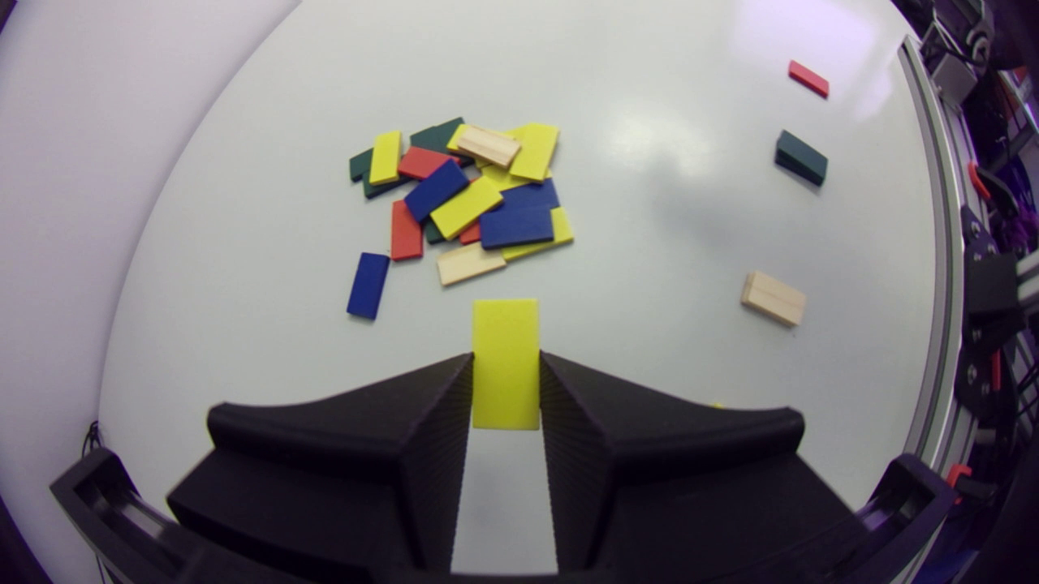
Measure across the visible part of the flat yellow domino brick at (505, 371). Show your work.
True size: about 5.0 cm
Endpoints: (505, 429), (506, 299)
Size in the image = sqrt((506 - 505)^2 + (429 - 299)^2) = 130 px
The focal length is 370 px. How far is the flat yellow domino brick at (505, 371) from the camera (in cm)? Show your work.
Distance from the camera = focal length * true size / size in the image = 370 * 5.0 / 130 = 14.2 cm
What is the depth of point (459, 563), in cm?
16.6
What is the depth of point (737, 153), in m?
0.204
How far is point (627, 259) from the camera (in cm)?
20.1
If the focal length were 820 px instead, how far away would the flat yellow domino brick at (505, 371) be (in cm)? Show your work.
Distance from the camera = focal length * true size / size in the image = 820 * 5.0 / 130 = 31.5 cm
